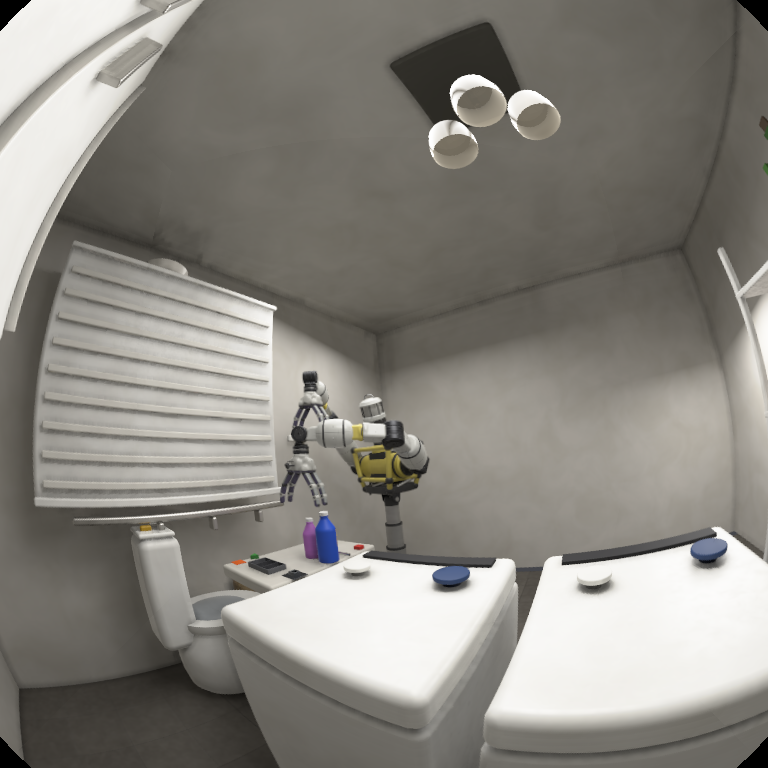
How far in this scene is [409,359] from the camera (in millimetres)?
3457

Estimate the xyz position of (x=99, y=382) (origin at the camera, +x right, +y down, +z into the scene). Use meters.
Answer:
(-1.314, -0.007, 1.032)

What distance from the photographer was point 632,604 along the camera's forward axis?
37.1cm

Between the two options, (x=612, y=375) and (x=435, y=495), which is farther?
(x=435, y=495)

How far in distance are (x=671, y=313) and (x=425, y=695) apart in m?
3.221

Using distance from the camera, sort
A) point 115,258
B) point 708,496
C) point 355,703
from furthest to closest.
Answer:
point 708,496 → point 115,258 → point 355,703

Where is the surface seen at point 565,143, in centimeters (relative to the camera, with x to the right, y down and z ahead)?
(96.4, -127.7, 112.4)

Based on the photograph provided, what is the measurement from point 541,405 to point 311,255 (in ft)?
7.575

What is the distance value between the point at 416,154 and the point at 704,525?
359.4 centimetres

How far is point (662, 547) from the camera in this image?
517mm

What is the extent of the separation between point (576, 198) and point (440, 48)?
135.9 cm

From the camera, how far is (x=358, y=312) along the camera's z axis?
3106 millimetres

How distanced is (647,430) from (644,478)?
41.8 cm

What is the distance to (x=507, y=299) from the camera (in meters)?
2.902

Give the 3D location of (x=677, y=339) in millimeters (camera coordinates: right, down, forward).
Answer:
(2608, -395, 1909)

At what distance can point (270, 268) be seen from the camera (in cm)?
215.2

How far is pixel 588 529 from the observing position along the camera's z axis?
2182mm

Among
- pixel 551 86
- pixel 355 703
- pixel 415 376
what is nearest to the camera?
pixel 355 703

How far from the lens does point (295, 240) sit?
1.886m

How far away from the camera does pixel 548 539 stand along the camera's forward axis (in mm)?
2372

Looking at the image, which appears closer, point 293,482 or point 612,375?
point 293,482

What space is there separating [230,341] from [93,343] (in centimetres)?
83.8

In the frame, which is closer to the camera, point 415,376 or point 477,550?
point 477,550
